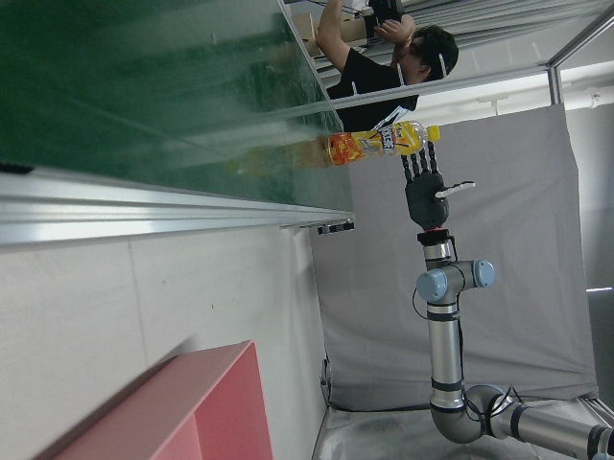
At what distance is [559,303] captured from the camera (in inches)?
60.01

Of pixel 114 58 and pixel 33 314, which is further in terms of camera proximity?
pixel 33 314

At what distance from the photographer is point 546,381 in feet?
5.048

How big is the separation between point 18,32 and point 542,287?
1689 mm

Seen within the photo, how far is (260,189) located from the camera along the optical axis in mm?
353

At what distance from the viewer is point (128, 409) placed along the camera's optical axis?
1.416 feet

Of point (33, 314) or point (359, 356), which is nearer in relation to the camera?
point (33, 314)

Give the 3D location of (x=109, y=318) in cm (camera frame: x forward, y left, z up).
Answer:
(46.2, 20.7, -9.3)

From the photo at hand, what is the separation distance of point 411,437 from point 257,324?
30.69 inches

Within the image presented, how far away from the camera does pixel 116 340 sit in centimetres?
46.8

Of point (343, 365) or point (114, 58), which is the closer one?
point (114, 58)

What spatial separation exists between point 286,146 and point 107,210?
350 millimetres

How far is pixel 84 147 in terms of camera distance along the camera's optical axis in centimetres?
14.4

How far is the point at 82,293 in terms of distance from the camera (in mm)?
426

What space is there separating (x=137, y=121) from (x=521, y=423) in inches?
48.73

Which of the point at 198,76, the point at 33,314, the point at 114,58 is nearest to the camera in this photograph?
the point at 114,58

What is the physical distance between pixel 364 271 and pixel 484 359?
1.715 feet

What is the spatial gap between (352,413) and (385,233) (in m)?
0.645

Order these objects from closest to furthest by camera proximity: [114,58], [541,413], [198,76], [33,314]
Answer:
[114,58], [198,76], [33,314], [541,413]

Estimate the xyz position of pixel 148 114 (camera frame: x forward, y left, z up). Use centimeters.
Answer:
(18.7, 6.7, 4.9)

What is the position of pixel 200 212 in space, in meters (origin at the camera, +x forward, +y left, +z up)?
(0.229, 0.056, 0.009)

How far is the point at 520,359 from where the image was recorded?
155.1 centimetres

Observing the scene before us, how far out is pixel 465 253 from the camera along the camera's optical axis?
157.8 centimetres
